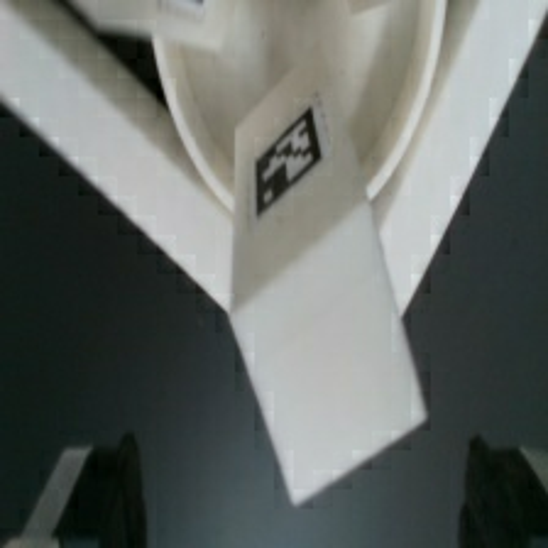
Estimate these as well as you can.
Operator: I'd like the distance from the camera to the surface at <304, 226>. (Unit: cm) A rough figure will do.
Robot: 9 centimeters
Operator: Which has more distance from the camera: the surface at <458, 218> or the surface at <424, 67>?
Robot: The surface at <458, 218>
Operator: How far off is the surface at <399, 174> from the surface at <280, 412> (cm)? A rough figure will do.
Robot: 8 centimeters
